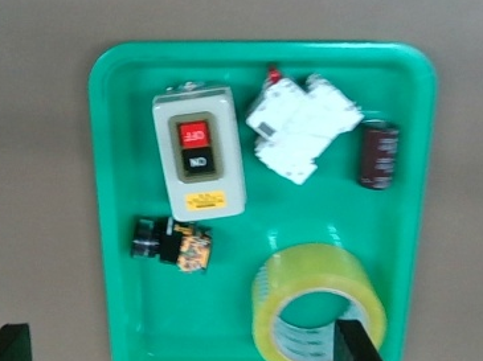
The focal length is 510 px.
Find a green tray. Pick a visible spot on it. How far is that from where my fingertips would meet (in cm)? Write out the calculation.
Where the fingertips would meet: pixel (185, 331), depth ≈ 16.4 cm
Green tray: pixel (181, 343), depth ≈ 49.6 cm
Ahead = object depth - fingertip depth = 49.6 - 16.4 = 33.2 cm
Right of the fingertips ≈ -2.4 cm
Down from the fingertips ≈ 13.7 cm
Straight-line distance = sqrt(ahead^2 + right^2 + down^2) = sqrt(33.2^2 + (-2.4)^2 + 13.7^2) = 36.0 cm
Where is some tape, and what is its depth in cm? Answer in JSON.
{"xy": [302, 270], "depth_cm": 42.6}
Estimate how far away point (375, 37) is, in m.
0.400
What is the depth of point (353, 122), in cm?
38.6
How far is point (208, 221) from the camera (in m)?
0.453
